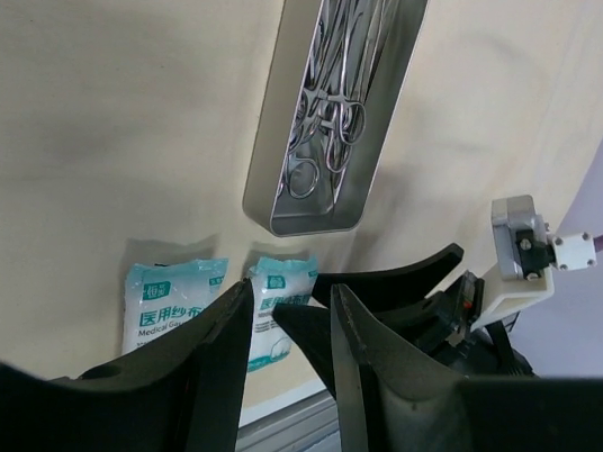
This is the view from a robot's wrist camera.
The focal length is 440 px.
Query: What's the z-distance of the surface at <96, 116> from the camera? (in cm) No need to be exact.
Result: 20 cm from the camera.
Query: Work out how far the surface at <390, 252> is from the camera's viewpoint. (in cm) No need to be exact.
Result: Approximately 42 cm.
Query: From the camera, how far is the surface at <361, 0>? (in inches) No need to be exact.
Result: That's 11 in.
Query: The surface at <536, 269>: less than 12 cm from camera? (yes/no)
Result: No
